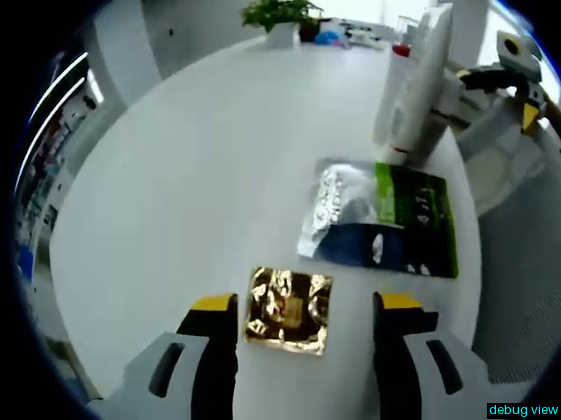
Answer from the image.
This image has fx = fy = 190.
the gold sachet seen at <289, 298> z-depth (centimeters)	13.4
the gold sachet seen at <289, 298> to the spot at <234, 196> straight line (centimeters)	11.2
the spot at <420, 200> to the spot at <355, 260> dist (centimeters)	9.9
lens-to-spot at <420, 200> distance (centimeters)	16.5
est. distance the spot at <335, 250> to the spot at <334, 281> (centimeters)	2.5
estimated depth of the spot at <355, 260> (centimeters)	14.3
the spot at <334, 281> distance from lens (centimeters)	13.8
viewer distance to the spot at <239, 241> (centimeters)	15.8
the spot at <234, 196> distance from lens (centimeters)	18.1
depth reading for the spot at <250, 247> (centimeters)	15.5
